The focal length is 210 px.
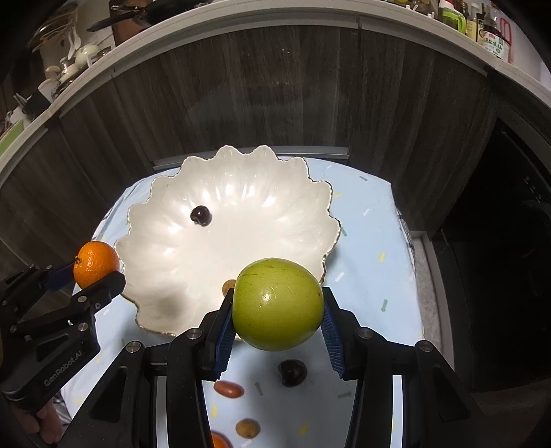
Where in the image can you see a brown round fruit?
(247, 428)

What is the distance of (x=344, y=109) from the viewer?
405 millimetres

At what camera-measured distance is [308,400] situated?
170 mm

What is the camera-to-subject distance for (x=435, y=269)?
0.65 metres

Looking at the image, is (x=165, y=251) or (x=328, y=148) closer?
(x=165, y=251)

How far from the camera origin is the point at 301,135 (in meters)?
0.48

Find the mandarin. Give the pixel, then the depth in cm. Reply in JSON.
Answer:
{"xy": [96, 264], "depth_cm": 11.5}

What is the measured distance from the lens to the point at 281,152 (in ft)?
1.68

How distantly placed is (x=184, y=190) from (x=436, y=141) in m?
0.61

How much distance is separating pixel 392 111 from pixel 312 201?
0.35m

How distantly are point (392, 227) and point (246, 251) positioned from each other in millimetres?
206

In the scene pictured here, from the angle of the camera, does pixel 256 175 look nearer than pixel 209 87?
Yes

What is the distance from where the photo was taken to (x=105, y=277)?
4.61 inches

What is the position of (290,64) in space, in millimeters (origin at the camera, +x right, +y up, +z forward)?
(24, 355, 330)

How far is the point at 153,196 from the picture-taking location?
28.6 centimetres

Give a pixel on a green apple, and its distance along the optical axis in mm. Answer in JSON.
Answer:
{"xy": [277, 303], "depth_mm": 86}

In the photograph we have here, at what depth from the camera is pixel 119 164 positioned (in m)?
0.56

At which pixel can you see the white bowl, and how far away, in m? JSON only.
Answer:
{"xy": [275, 193], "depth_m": 0.307}

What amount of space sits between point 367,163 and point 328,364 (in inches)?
20.09

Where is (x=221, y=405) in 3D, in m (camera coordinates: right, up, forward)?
(-0.062, -0.182, 0.172)

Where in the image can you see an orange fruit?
(218, 440)

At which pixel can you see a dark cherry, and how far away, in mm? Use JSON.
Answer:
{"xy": [292, 372], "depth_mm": 175}
